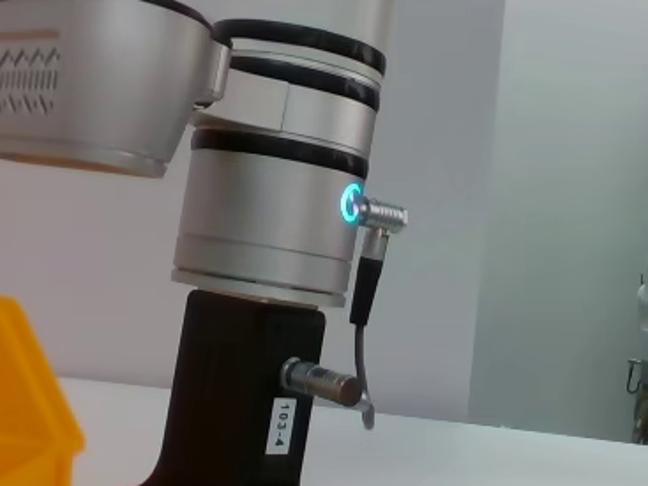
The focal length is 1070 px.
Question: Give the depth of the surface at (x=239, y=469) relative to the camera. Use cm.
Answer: 31.8

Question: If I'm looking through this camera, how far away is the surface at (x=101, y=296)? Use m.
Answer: 0.830

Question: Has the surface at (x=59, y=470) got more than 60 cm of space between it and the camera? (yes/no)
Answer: no

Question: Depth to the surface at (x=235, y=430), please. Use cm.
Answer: 31.9

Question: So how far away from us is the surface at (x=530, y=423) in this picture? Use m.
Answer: 2.562

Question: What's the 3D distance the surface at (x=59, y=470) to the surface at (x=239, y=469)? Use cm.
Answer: 17.5

